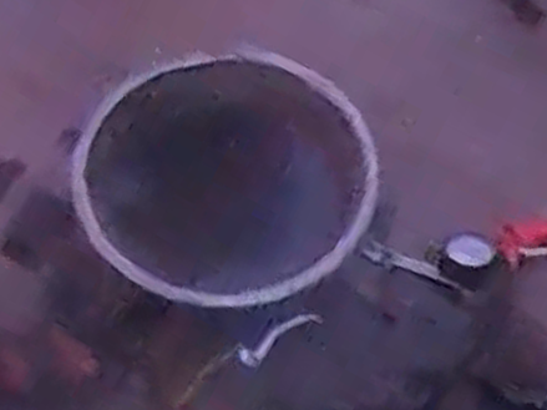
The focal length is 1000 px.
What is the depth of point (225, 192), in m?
1.271
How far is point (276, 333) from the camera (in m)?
1.259
